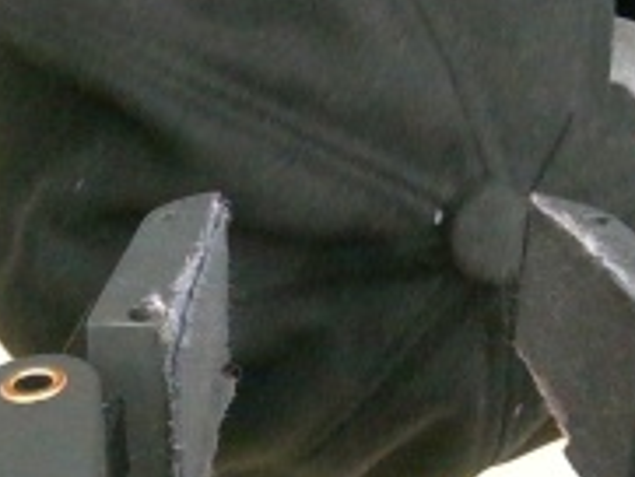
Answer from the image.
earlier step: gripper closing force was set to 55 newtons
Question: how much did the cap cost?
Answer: i can't tell the cap's price from a photo.

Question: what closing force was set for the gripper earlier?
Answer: 55 newtons

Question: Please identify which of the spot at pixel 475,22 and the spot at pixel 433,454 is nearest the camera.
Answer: The spot at pixel 475,22

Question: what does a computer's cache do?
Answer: it keeps frequently used data close at hand so it can be fetched faster.

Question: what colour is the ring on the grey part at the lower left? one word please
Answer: gold

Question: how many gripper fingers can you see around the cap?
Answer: two fingers

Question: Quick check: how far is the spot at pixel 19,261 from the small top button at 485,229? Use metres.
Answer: ~0.111 meters

